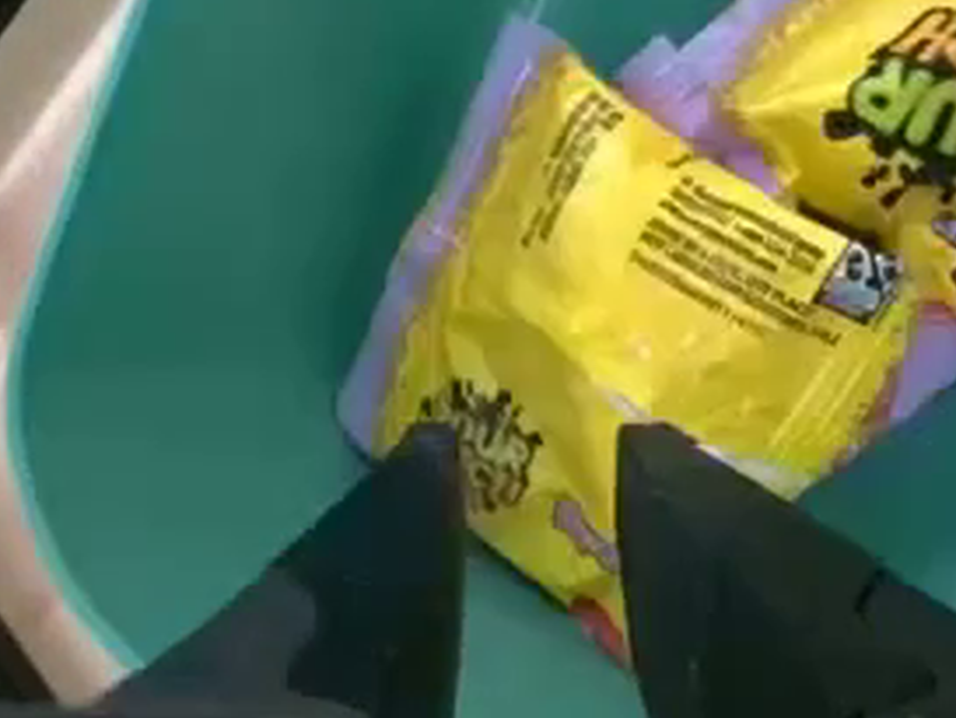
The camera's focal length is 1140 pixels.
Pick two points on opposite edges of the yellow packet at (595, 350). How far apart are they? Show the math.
Real size ≈ 7.7 cm
Edges: (414, 232), (804, 487)
Apparent size = √((804 - 414)² + (487 - 232)²) = 466 px
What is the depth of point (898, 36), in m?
0.16
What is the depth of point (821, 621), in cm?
6.7
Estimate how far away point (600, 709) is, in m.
0.17
